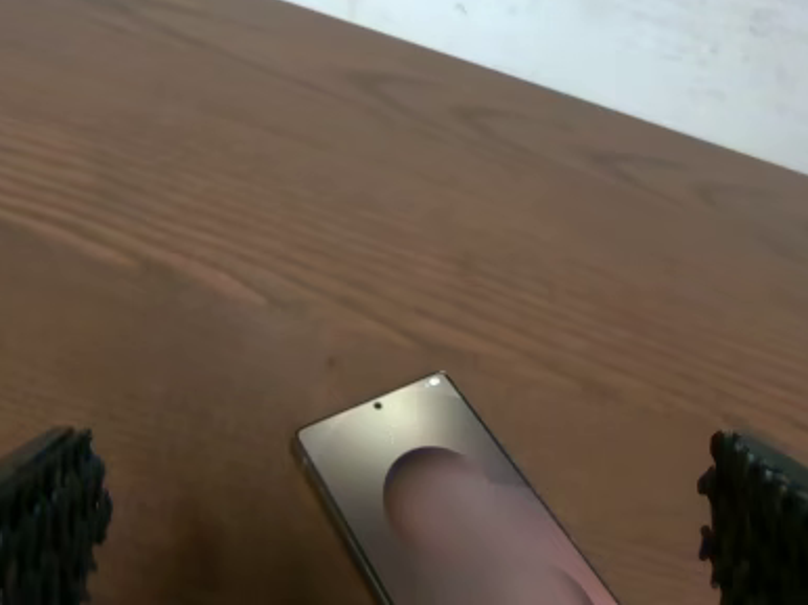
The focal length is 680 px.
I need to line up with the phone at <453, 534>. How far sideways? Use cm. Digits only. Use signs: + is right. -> 1.2
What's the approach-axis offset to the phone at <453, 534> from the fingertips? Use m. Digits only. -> 0.103
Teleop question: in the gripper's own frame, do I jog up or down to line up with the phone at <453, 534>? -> down
